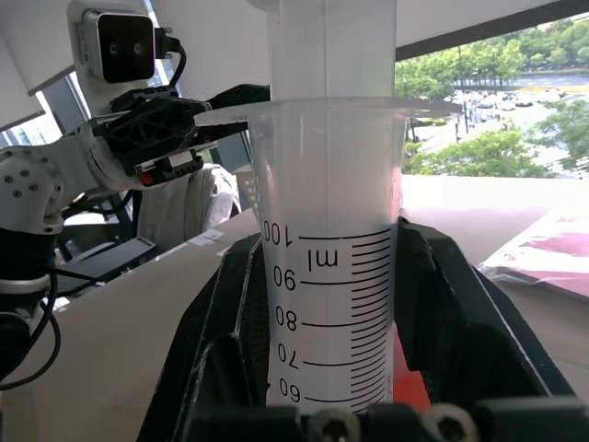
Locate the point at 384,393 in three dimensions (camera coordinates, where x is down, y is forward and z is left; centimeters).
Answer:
(4.6, 9.6, -2.5)

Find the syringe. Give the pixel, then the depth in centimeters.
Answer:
(331, 277), 7.9 centimeters

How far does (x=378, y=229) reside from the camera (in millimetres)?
80

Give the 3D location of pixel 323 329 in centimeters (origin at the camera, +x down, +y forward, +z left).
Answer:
(2.5, 8.3, -0.8)

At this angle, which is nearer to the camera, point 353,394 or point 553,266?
point 353,394

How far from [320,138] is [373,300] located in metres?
0.039

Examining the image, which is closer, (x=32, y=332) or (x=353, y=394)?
(x=353, y=394)

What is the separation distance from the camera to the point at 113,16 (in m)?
0.236

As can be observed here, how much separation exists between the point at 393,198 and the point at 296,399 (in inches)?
2.25

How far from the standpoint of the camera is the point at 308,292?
8.0cm

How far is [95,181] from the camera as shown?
0.277 metres

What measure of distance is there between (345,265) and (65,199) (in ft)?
0.909

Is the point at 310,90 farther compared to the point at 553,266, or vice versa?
the point at 553,266

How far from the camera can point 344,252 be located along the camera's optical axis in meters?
0.078

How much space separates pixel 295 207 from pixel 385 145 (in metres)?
0.023

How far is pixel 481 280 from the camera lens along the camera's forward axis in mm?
67

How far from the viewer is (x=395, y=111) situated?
0.074 metres

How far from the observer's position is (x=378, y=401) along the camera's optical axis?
0.095m
